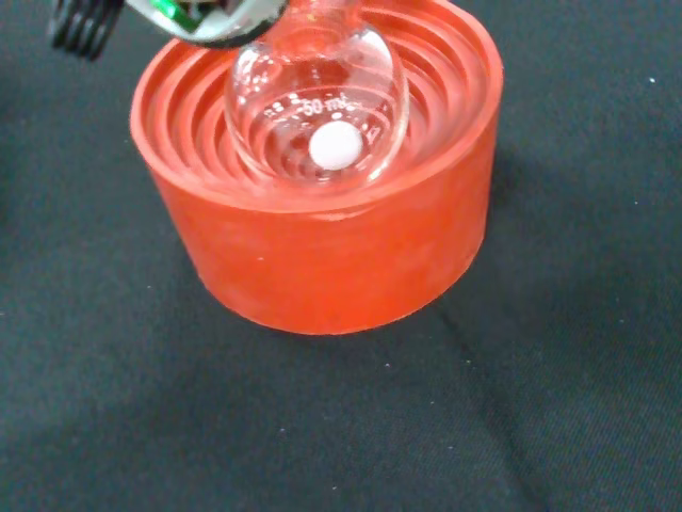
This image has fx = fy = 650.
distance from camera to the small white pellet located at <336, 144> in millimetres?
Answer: Its depth is about 156 millimetres.
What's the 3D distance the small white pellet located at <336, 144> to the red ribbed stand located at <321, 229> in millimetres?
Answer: ~24 millimetres
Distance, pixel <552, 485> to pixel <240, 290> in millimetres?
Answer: Somewhere around 89 millimetres.
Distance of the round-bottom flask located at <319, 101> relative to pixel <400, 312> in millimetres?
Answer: Roughly 60 millimetres.
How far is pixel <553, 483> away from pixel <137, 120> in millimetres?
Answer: Just about 131 millimetres.
